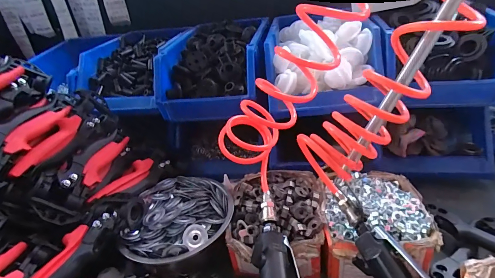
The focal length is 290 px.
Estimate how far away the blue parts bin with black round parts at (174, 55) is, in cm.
63.7
